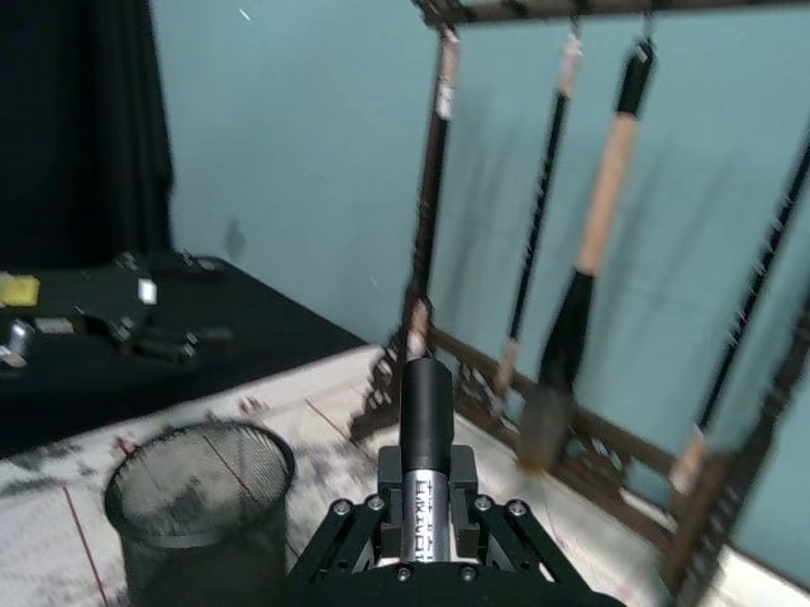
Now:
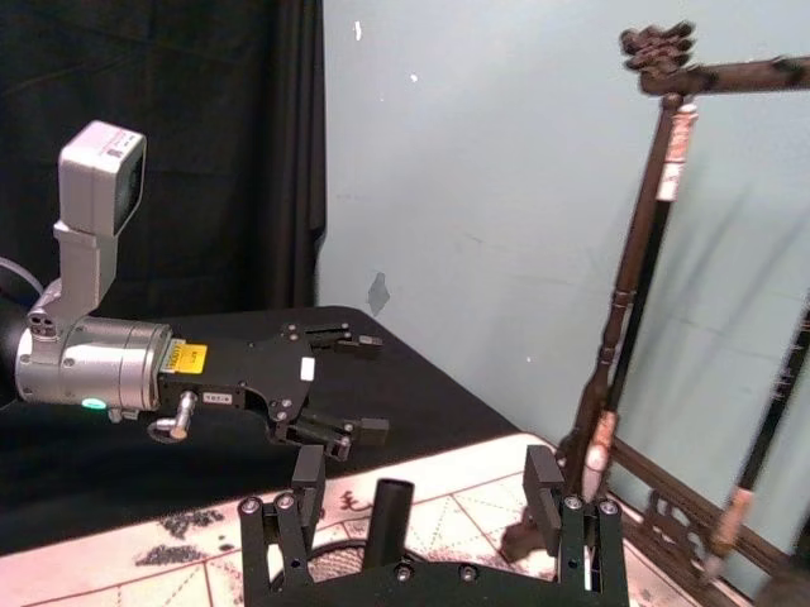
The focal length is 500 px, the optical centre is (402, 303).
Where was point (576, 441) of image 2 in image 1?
[402, 335]
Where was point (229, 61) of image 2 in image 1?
out of view
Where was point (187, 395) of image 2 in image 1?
[18, 322]
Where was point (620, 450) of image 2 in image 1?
[435, 335]
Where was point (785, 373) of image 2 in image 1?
[530, 248]
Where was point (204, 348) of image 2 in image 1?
[35, 281]
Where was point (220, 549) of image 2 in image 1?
[81, 474]
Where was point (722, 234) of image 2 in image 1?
[508, 152]
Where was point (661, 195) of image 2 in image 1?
[440, 113]
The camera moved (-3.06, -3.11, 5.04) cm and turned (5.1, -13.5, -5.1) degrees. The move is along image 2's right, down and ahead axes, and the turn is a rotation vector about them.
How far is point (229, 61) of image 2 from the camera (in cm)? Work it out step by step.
Same point in image 1: out of view, so can't triangulate
Depth ~ 81.3 cm
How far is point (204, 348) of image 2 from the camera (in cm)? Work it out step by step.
Same point in image 1: (35, 281)
Lens distortion: small
Corrected for the turn = (35, 281) rotated by (-5.1, 13.5, 5.1) degrees = (194, 302)
Parallax in y = 302 - 348 = -46 px
Pixels from centre = 302 - 303 = -1 px
Depth = (focal length * move down - pixels from centre * move ahead) / parallax = (500 * (-3.11) - (-1) * 5.04) / (-46) = (-1555 - (-5.04)) / (-46) = -1549.96 / (-46) = 33.7 cm
